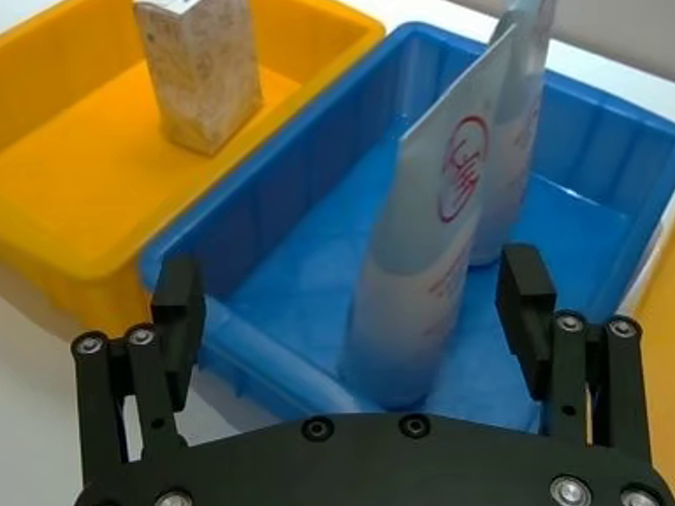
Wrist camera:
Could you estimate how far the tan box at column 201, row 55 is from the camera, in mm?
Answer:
366 mm
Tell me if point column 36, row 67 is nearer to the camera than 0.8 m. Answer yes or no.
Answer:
yes
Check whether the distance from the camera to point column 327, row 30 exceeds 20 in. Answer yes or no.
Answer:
no
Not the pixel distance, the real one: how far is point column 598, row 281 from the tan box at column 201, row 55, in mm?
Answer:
248 mm
